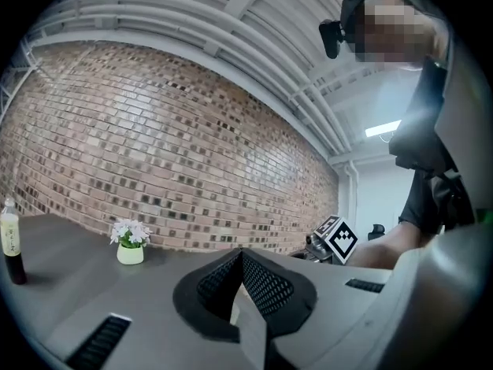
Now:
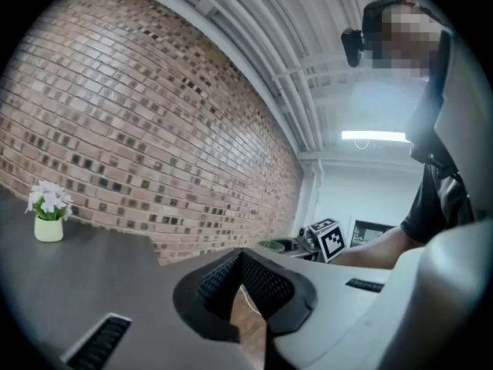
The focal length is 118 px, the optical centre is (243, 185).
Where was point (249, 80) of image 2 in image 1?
[268, 106]
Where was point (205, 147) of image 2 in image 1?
[246, 175]
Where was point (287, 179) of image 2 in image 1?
[323, 187]
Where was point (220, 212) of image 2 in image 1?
[265, 228]
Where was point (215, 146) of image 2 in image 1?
[254, 173]
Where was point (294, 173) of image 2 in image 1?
[329, 180]
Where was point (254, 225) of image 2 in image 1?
[297, 237]
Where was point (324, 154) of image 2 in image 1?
[354, 155]
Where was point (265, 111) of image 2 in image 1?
[288, 129]
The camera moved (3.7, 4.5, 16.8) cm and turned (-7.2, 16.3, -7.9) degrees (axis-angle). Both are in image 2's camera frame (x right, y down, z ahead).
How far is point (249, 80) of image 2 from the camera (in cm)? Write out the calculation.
Match in image 1: (268, 106)
Lens distortion: too large to triangulate
Depth by eye ≈ 106.8 cm
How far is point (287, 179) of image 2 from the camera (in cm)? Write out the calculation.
Match in image 1: (323, 187)
Lens distortion: too large to triangulate
Depth by eye ≈ 210.6 cm
